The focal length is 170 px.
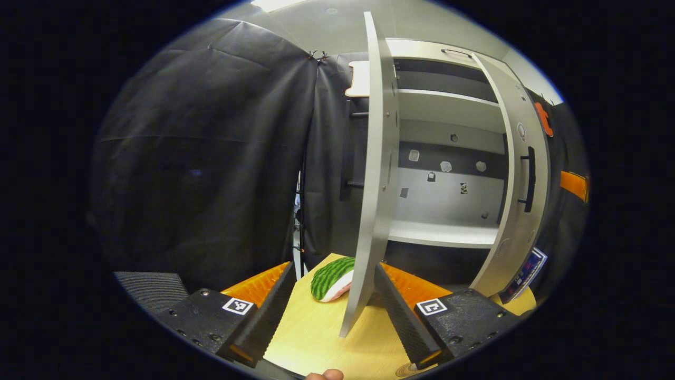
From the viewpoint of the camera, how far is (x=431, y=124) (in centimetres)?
53.0

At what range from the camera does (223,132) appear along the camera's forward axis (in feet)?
1.35

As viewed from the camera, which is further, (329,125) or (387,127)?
(329,125)

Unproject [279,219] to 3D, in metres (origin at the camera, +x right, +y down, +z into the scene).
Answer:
(-0.244, 0.130, 0.683)

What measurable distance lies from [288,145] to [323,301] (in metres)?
0.70

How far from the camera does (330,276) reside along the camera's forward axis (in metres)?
0.50

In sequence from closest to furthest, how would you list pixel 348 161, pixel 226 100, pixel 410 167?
pixel 226 100, pixel 410 167, pixel 348 161

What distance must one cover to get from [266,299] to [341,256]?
80.5 centimetres

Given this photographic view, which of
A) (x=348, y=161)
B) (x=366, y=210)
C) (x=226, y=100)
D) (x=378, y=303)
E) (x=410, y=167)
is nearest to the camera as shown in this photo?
(x=366, y=210)

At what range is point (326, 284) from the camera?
19.02 inches

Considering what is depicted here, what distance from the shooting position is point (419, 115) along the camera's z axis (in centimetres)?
50.6

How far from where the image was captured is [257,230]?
583 millimetres

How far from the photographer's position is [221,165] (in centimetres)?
43.1

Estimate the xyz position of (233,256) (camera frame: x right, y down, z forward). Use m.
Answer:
(-0.366, 0.258, 0.481)

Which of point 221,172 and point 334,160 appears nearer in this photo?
point 221,172

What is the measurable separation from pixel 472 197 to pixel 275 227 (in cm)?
81.6

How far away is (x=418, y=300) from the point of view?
7.3 cm

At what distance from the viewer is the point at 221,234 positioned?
1.459 feet

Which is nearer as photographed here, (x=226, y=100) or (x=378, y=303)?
(x=226, y=100)

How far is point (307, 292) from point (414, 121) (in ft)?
2.80

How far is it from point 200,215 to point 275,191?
0.32 m

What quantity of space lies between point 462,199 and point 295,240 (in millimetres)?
870

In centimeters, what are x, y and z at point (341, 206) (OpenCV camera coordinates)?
(2.6, 7.6, 79.0)
